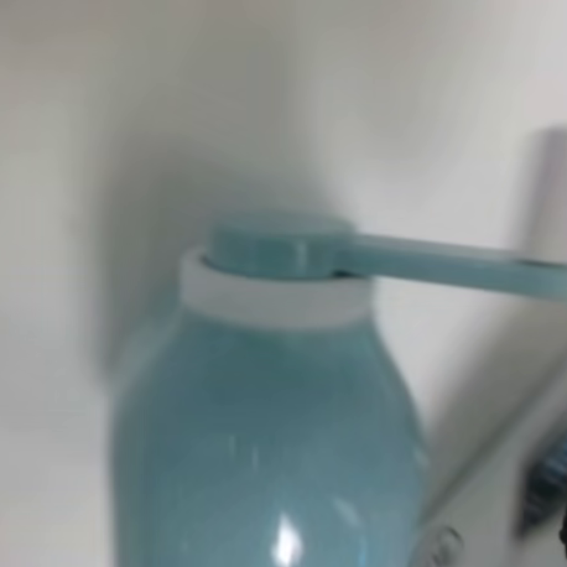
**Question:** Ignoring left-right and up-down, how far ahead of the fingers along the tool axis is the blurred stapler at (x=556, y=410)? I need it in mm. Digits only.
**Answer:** 69

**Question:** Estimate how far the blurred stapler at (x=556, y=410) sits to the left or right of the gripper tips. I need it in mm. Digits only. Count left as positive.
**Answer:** -79

